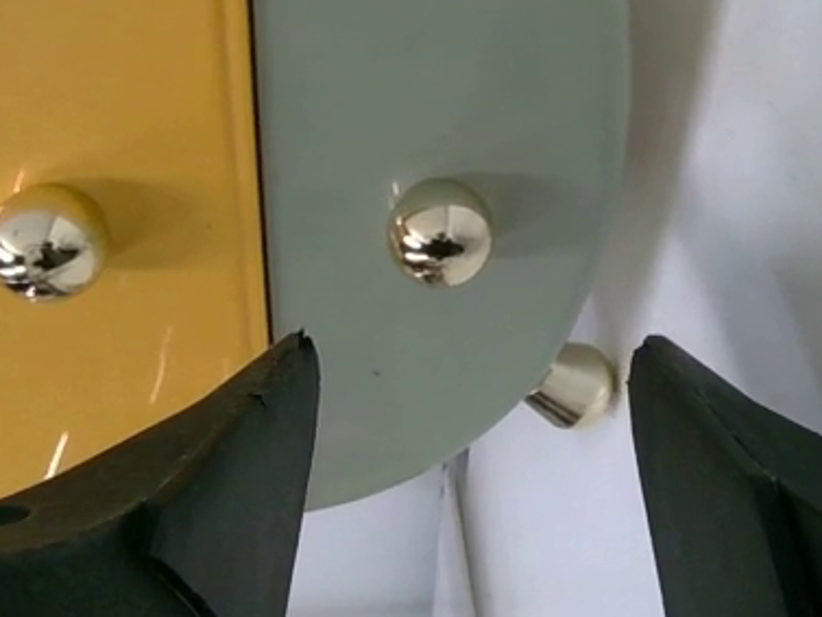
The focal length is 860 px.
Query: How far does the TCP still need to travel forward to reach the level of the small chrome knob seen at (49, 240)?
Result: Estimated 0.9 in.
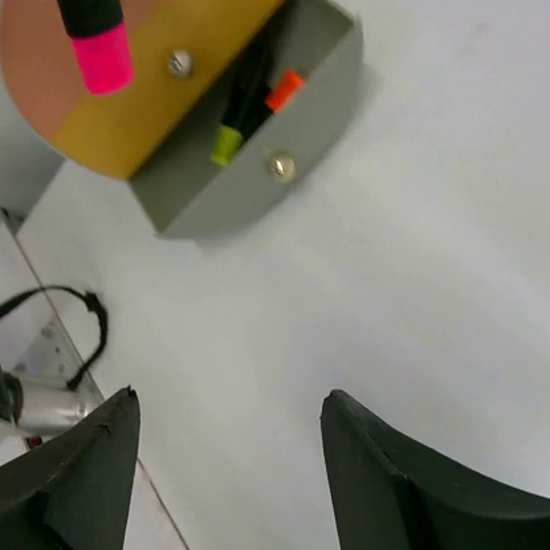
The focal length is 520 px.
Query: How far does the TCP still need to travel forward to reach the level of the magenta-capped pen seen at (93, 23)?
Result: Estimated 6.9 in.
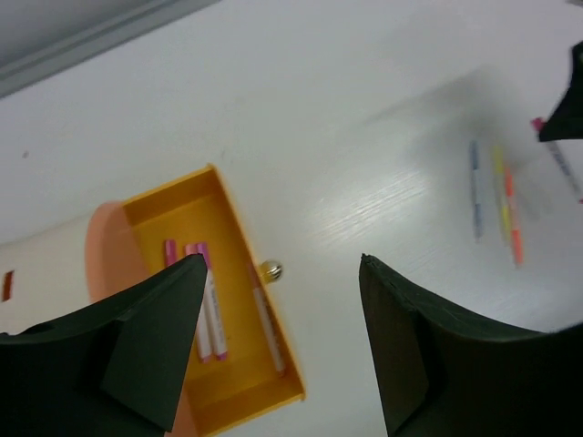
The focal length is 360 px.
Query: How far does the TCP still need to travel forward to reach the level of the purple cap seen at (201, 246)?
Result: Estimated 5.5 in.
